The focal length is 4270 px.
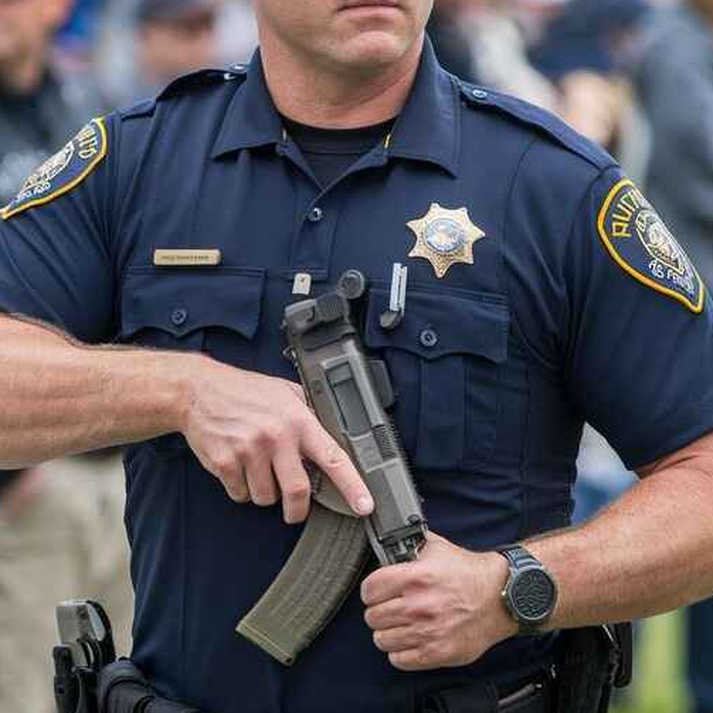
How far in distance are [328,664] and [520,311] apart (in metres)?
0.52

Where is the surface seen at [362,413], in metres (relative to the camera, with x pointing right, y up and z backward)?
(0.01, -0.07, -5.26)

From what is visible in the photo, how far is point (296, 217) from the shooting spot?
566 cm

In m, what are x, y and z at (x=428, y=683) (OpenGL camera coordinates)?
(0.09, -0.42, -5.53)

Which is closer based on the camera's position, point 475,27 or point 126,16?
point 475,27

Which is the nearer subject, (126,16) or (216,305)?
(216,305)

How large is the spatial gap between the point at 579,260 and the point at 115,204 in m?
0.69

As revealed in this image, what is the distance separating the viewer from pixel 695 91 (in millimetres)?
12830

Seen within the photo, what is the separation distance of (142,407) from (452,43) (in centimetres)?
633

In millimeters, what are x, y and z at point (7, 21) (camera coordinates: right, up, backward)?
(-898, 862, -10984)

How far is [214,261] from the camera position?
562 centimetres

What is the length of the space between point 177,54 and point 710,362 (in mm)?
9343

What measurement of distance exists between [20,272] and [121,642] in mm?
4868

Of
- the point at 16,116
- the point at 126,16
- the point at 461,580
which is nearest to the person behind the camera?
the point at 461,580

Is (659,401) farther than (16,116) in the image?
No

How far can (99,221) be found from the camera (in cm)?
579

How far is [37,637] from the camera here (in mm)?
10736

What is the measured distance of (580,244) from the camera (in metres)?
5.50

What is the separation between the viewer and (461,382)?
547 cm

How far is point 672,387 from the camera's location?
5.43 metres

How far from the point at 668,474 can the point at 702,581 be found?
0.14 metres

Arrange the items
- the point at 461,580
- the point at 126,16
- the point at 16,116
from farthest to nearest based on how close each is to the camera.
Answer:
1. the point at 126,16
2. the point at 16,116
3. the point at 461,580

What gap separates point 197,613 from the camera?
18.5ft
